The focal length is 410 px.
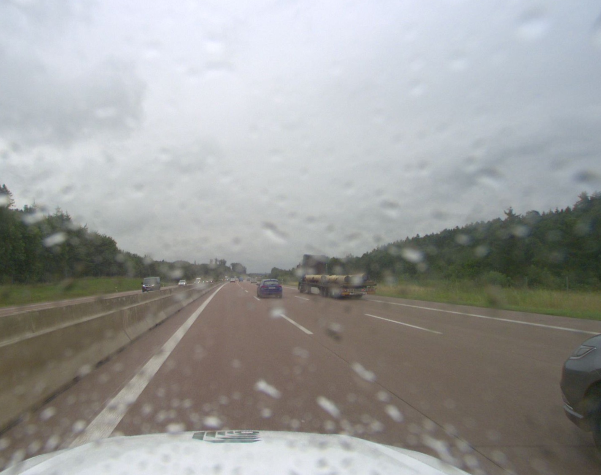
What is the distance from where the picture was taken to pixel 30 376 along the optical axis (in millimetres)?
4383

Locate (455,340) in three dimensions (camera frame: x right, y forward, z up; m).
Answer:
(3.53, 10.39, -2.46)

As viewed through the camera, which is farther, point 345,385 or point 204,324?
point 204,324

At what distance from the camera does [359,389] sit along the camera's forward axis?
5822mm

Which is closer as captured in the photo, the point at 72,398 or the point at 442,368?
the point at 72,398

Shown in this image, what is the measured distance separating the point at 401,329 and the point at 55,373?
9.92 m

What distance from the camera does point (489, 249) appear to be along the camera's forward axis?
79.0 meters

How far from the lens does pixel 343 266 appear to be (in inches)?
1112

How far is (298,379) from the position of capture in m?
6.09

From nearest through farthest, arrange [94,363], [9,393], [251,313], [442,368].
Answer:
[9,393] → [94,363] → [442,368] → [251,313]

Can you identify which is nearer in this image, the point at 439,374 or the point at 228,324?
the point at 439,374

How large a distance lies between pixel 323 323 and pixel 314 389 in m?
8.28

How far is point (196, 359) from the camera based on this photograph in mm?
7433

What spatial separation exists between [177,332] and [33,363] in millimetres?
6666

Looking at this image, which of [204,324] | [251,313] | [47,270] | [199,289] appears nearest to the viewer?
[204,324]

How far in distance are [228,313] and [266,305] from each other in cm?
601

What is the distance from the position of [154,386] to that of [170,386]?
0.22 meters

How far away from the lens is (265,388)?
5.61 meters

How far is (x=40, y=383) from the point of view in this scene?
4.50 meters

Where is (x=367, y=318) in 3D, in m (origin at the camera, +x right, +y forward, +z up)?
(2.32, 15.58, -3.00)

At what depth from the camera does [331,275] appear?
34.3 metres

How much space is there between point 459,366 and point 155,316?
9.28 metres

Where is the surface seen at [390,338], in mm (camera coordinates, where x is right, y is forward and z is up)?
(2149, 10652, -2520)
